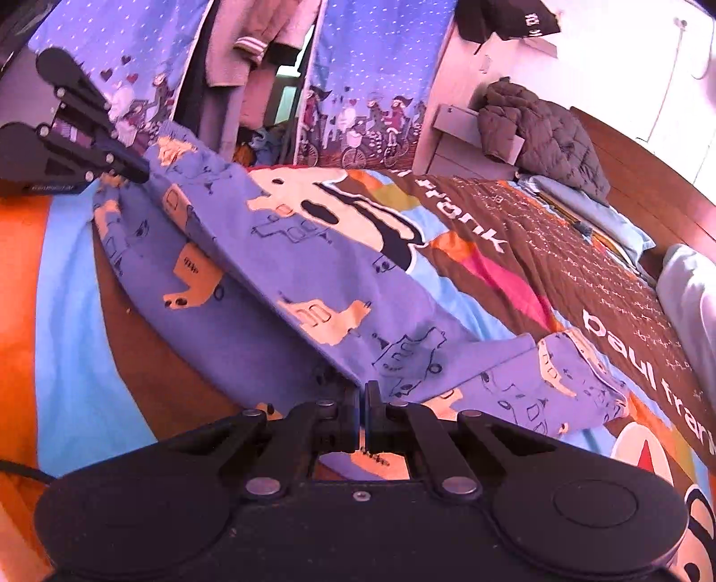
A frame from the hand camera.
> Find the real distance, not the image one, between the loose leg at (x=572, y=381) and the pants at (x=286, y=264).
27.1 centimeters
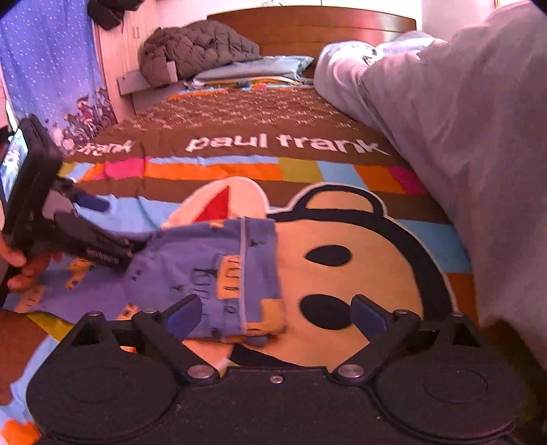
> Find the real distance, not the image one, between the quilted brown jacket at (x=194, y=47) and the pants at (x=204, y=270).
144.7 centimeters
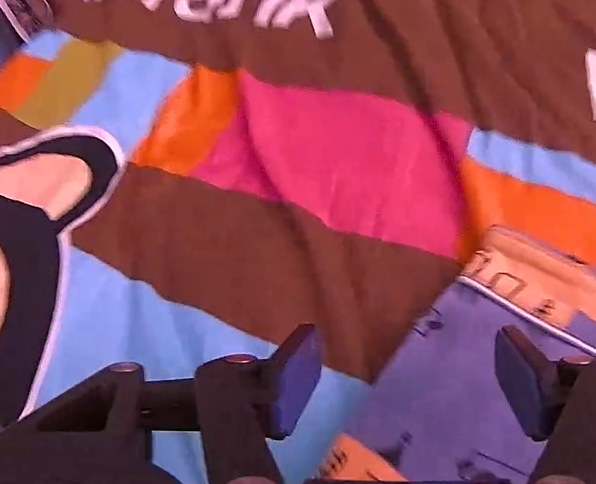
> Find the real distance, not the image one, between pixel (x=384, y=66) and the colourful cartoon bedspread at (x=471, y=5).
9.2 centimeters
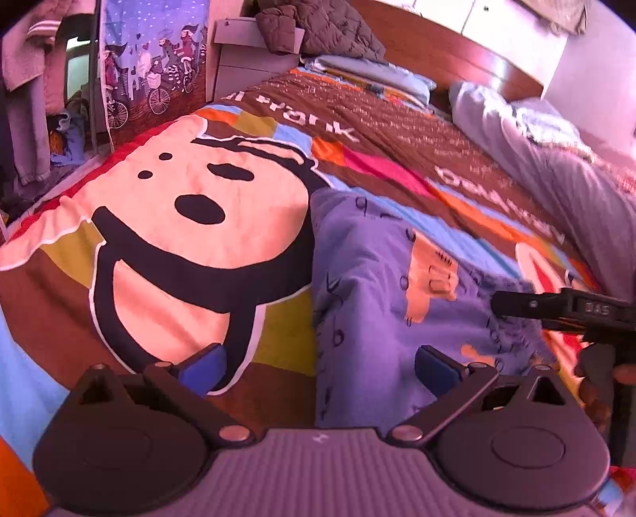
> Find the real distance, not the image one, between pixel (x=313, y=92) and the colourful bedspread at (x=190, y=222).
68.1 centimeters
